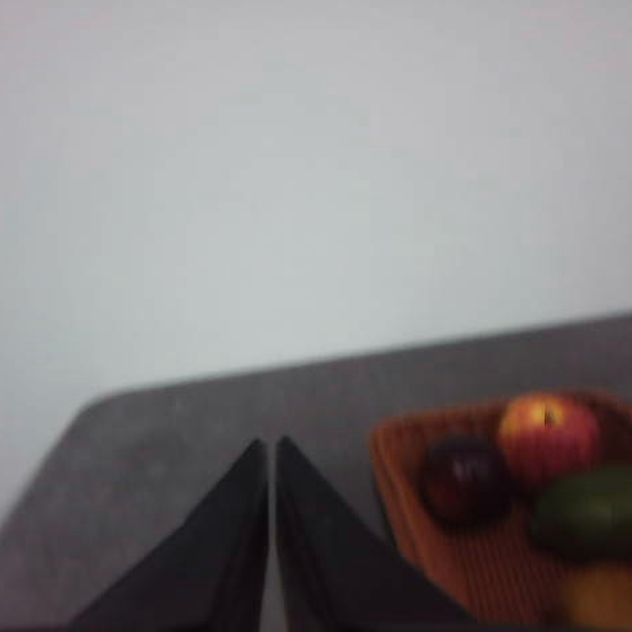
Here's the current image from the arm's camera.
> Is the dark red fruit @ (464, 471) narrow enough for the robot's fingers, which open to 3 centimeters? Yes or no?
No
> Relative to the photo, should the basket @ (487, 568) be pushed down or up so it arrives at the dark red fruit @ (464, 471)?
up
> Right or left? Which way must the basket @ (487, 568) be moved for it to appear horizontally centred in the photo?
left
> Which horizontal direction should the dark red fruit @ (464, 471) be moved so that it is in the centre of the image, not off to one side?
left
